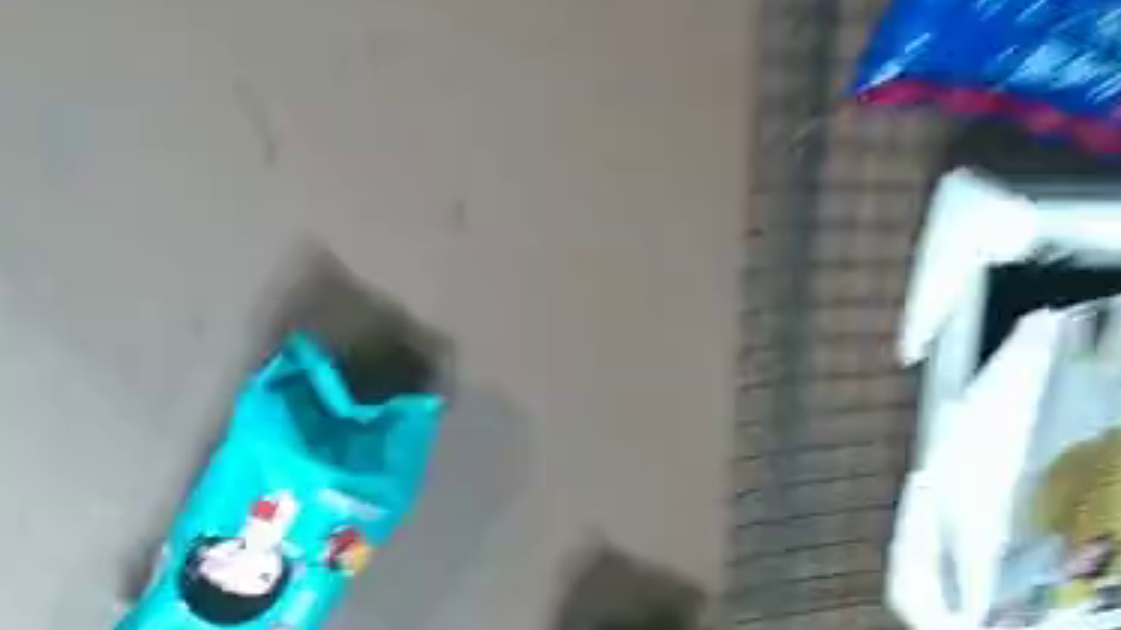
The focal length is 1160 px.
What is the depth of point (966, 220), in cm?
35.4
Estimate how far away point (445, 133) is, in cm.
32.8
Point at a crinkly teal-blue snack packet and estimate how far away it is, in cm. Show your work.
Pixel: (316, 472)
Edges: (186, 503), (346, 593)
Size in pixels = √((346 − 186)² + (593 − 503)²) = 184 px
Actual size ≈ 5.1 cm
Depth = focal length × actual size ÷ size in pixels = 1160 × 5.1 ÷ 184 = 32.2 cm
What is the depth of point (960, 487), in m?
0.369
